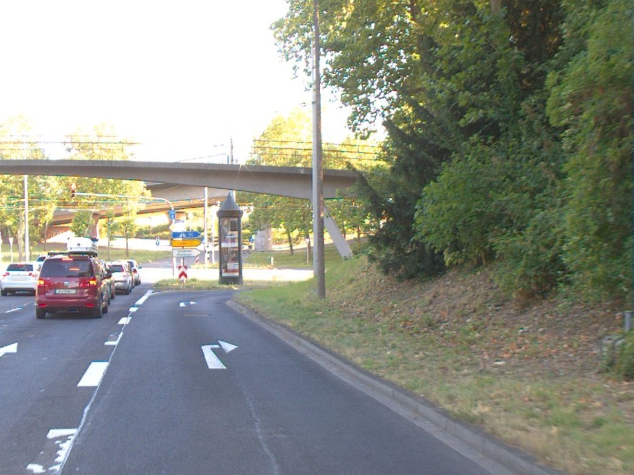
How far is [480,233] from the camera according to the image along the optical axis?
20760 millimetres

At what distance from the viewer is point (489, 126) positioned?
2296 cm

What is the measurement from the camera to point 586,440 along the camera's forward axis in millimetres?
7220

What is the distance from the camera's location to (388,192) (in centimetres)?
2618

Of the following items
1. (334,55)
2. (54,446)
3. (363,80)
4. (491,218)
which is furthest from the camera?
(334,55)

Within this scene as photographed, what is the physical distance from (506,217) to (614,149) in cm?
572

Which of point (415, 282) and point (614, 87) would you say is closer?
point (614, 87)

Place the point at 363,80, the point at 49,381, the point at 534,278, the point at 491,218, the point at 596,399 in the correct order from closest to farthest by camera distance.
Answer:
the point at 596,399
the point at 49,381
the point at 534,278
the point at 491,218
the point at 363,80

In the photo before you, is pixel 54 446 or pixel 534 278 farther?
pixel 534 278

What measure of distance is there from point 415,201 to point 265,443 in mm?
16104

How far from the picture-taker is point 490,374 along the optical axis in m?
11.0

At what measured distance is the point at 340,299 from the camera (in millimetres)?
26756

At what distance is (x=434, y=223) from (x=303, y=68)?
27812mm

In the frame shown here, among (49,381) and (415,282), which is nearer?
(49,381)

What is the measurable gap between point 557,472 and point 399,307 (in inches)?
569

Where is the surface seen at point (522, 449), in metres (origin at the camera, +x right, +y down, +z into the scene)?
(1.54, 1.52, 7.41)

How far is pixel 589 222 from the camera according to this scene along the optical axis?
41.4ft

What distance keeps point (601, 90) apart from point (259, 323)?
1250cm

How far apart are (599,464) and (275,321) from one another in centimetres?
1592

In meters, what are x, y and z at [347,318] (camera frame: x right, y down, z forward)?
(0.65, 1.67, 21.21)

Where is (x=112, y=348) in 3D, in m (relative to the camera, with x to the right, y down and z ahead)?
(-3.53, 1.84, 16.63)

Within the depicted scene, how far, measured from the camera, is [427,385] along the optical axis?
10.6 metres

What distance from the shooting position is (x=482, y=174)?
20.6 metres
